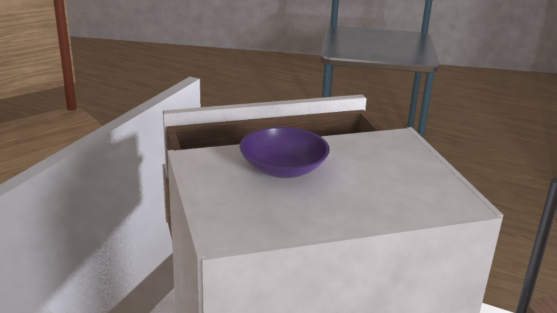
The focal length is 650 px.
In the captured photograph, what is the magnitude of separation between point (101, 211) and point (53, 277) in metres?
0.114

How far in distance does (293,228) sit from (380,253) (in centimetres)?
7.3

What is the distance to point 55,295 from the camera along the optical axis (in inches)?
34.46

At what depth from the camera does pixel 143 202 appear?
1016 millimetres

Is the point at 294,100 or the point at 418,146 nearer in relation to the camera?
the point at 418,146

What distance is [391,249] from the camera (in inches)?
20.70

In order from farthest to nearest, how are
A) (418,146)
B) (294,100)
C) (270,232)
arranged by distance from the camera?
1. (294,100)
2. (418,146)
3. (270,232)

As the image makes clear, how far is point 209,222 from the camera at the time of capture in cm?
52.2

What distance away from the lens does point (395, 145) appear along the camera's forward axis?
0.656m

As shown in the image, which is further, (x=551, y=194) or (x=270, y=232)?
(x=551, y=194)

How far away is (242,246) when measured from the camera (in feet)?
1.623

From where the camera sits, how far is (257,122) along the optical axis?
747 mm

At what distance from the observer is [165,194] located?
81.4 centimetres

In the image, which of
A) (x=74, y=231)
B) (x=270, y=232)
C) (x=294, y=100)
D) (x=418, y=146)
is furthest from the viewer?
(x=74, y=231)

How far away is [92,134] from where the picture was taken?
2.912ft

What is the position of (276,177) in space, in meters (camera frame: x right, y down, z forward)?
(-0.001, 0.020, 0.589)

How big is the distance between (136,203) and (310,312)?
530 millimetres

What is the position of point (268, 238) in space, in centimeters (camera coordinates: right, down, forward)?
(-0.8, 6.4, 50.5)

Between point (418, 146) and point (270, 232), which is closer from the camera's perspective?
point (270, 232)

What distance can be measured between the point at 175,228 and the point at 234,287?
14.5 centimetres

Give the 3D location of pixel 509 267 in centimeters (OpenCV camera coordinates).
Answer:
(74.0, 35.6, 207.0)

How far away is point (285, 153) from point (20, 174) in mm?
360

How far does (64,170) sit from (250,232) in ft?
1.341
